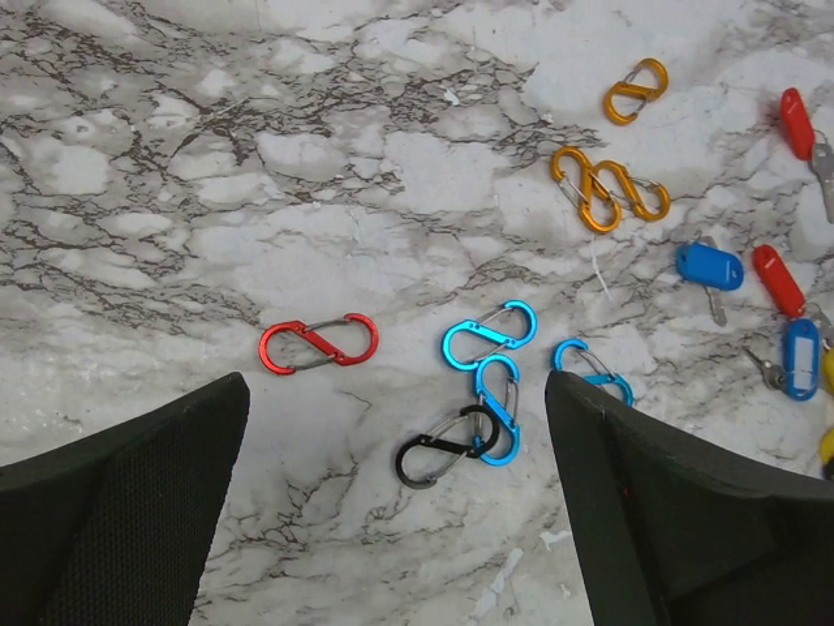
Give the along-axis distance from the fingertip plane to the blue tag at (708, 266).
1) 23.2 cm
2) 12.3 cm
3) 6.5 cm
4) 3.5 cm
2

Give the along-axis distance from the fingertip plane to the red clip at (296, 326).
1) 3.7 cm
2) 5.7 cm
2

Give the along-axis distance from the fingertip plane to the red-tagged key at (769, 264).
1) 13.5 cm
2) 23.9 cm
1

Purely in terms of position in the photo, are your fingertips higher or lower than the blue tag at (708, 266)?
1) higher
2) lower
2

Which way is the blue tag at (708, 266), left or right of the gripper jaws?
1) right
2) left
1

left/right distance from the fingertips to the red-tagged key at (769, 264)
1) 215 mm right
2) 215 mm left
1

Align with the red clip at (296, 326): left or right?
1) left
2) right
1

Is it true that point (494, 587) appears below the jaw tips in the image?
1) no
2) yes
2

